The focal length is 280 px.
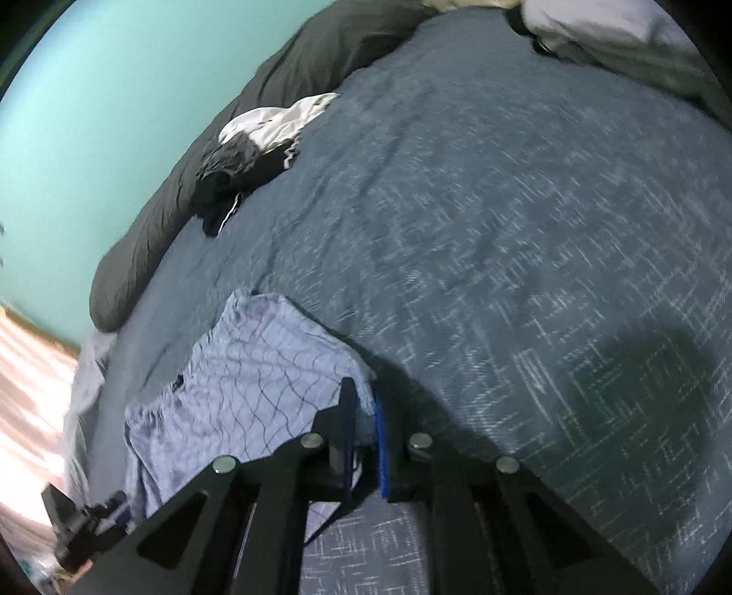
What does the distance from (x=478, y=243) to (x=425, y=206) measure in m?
0.056

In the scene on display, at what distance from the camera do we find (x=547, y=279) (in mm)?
107

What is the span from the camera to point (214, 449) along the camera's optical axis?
185mm

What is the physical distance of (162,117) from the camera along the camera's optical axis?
26.67 inches

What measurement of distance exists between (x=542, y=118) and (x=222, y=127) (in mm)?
860

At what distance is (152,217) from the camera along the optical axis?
2.389ft

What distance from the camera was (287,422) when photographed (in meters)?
0.154

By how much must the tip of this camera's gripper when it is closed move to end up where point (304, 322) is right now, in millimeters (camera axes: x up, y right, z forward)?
(31, -41, 56)

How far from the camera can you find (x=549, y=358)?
0.093 meters

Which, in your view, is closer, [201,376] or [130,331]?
[201,376]

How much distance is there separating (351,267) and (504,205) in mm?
111

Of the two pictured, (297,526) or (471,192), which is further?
(471,192)

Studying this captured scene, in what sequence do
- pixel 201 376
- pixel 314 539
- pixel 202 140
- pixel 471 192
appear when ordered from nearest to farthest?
1. pixel 314 539
2. pixel 471 192
3. pixel 201 376
4. pixel 202 140

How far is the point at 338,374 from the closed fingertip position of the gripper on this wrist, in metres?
0.026

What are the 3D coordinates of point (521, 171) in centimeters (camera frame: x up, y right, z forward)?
(9.0, 9.9, 14.0)

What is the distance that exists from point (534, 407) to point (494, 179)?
0.456 ft

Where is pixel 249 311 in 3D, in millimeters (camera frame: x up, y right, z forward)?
(3, -94, 219)

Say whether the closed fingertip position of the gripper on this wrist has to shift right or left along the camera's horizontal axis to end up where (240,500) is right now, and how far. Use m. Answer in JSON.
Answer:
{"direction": "left", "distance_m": 0.035}

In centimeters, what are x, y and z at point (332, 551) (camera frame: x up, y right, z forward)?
(-12.1, -1.6, 10.6)

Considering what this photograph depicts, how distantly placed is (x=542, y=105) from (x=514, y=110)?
0.027m

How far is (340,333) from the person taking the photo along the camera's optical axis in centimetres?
17.5

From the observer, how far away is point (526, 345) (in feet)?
0.334

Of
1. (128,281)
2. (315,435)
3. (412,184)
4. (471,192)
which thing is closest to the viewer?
(315,435)

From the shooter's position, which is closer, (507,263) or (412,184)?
(507,263)

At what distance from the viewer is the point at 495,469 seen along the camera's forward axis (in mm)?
64

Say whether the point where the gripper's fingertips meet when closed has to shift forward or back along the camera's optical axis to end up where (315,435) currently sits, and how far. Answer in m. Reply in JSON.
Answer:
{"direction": "back", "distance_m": 0.049}

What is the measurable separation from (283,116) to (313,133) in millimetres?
220
